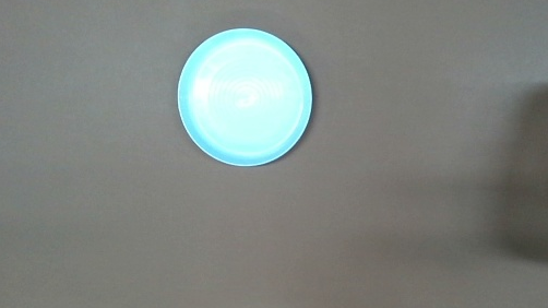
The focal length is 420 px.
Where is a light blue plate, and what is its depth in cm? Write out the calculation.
Position in the image: (243, 87)
Edges: (245, 28), (245, 165)
Apparent size = 165 − 28 = 137 px
Real size ≈ 18.5 cm
Depth = focal length × real size ÷ apparent size = 420 × 18.5 ÷ 137 = 56.7 cm
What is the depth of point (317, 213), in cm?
61.9
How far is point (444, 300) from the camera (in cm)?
63.5
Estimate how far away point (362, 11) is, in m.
0.573
